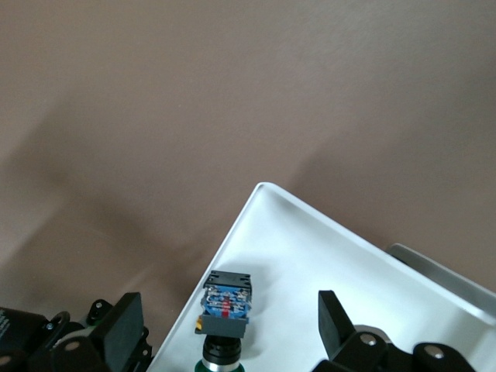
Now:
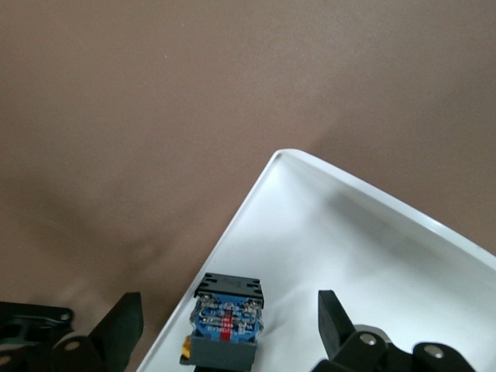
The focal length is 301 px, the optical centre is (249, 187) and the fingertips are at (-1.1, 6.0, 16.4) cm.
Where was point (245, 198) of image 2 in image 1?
[237, 216]
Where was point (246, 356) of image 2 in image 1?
[240, 328]
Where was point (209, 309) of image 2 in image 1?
[213, 296]
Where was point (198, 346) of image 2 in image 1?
[207, 321]
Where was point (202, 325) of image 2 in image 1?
[209, 307]
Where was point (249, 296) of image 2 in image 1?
[241, 287]
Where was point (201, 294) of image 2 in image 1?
[208, 286]
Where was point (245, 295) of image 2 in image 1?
[238, 286]
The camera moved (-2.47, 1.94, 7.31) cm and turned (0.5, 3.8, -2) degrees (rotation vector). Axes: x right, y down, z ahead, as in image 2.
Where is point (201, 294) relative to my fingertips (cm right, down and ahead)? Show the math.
Same point in image 1: (208, 286)
Lens distortion: small, but the point shifts too little to triangulate reliably
Depth by eye: about 18.8 cm
Right of the camera = (x - centre x) * depth / focal length = (201 - 249) * 18.8 / 301 = -3.0 cm
Down from the camera = (y - centre y) * depth / focal length = (294 - 187) * 18.8 / 301 = 6.7 cm
From the fingertips = (right, down, depth) - fingertips = (-3.0, 6.7, 18.8) - (-1.1, 6.0, 16.4) = (-1.9, 0.7, 2.4) cm
Is that point where the fingertips would close? no
